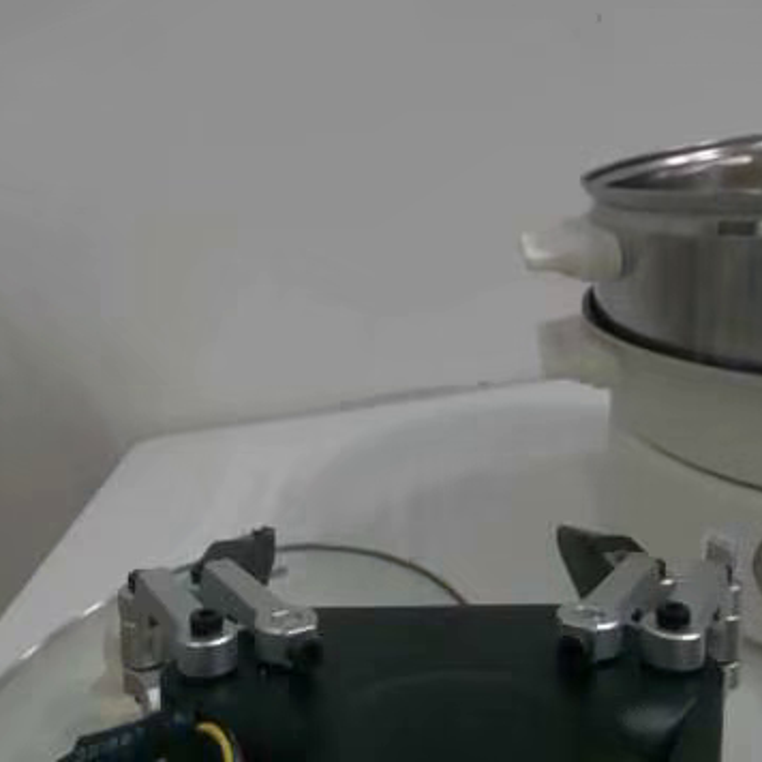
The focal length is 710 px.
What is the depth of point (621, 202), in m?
0.32
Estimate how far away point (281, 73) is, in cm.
61.8
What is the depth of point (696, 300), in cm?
29.5
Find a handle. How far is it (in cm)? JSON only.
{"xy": [572, 249], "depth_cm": 34.7}
